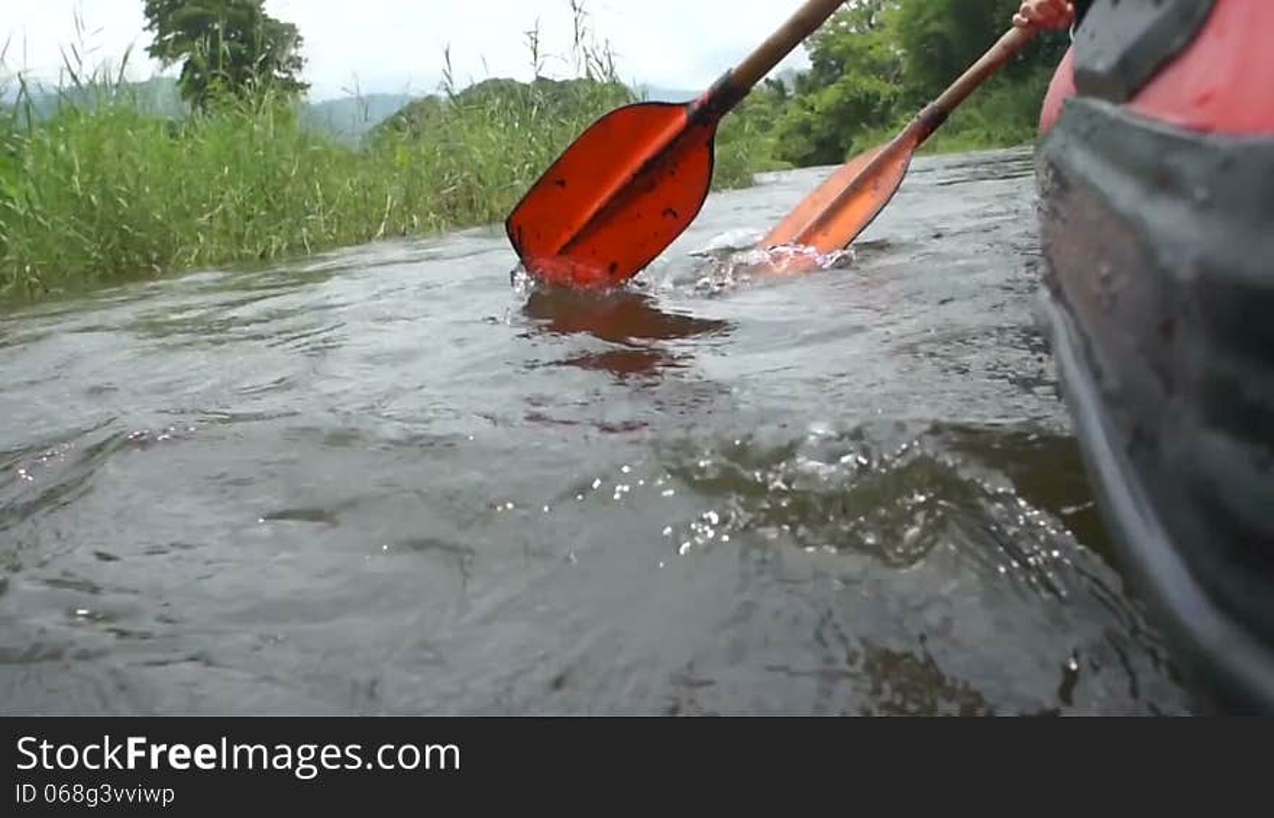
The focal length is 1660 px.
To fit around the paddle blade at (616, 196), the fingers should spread 0.2 metres.
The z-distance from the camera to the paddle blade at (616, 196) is 2.5 metres.
